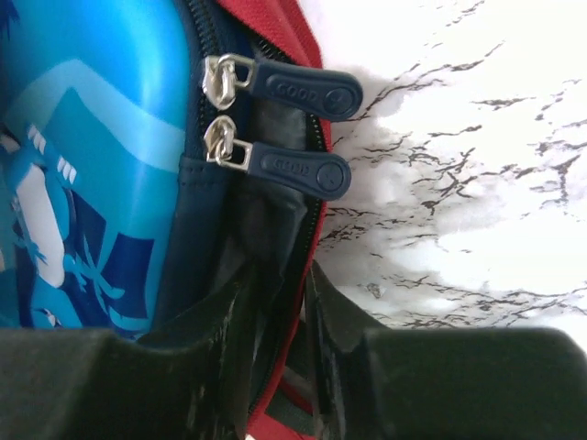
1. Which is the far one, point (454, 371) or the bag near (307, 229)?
bag near (307, 229)
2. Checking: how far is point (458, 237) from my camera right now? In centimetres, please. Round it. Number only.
13
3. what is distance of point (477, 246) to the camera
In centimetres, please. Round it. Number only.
13
